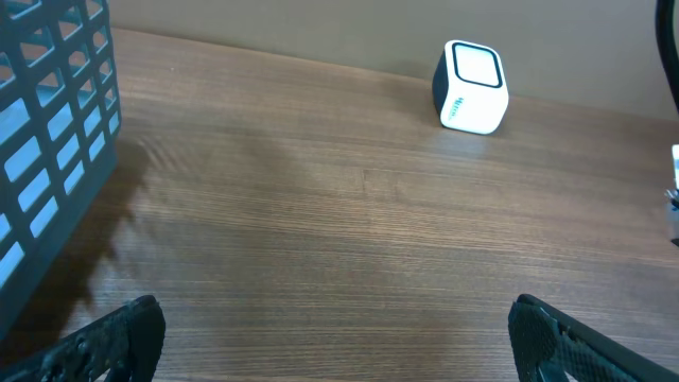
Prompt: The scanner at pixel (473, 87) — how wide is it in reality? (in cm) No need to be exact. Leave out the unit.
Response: 11

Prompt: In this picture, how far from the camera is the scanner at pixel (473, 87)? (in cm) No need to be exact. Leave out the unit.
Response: 47

